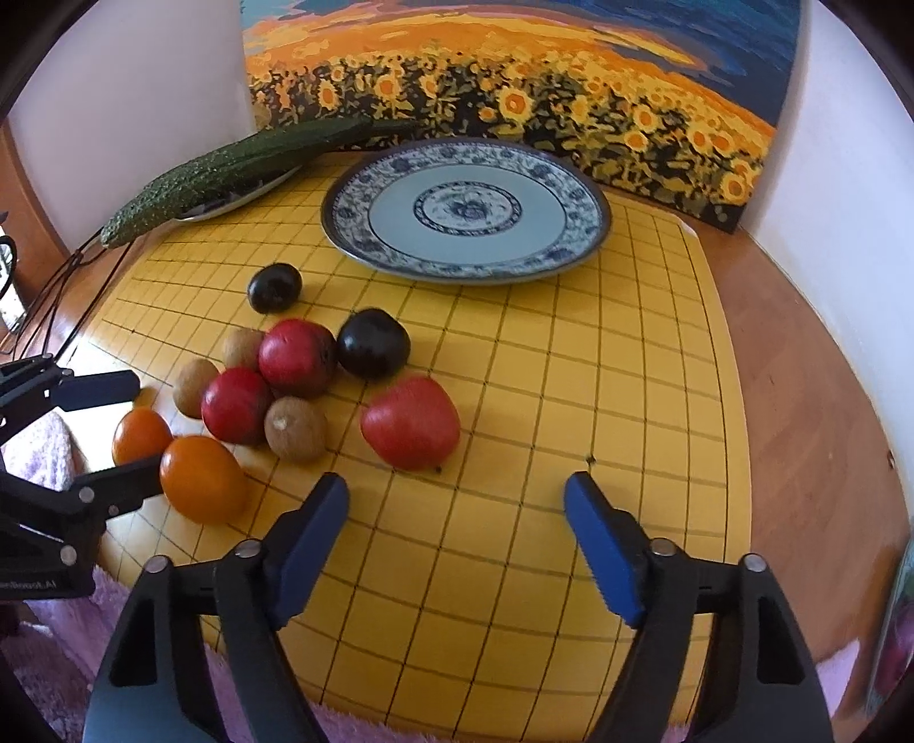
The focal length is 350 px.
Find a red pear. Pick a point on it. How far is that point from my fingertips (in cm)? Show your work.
Where the fingertips would meet: pixel (461, 479), depth ≈ 12.9 cm
Red pear: pixel (410, 422), depth ≈ 10.5 cm
Forward = object depth - fingertip depth = 10.5 - 12.9 = -2.4 cm
Right of the fingertips ≈ -1.6 cm
Down from the fingertips ≈ -2.5 cm
Straight-line distance = sqrt(forward^2 + right^2 + down^2) = sqrt((-2.4)^2 + (-1.6)^2 + (-2.5)^2) = 3.8 cm
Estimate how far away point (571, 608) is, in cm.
9.9
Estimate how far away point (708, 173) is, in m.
0.20
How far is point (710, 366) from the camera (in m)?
0.15
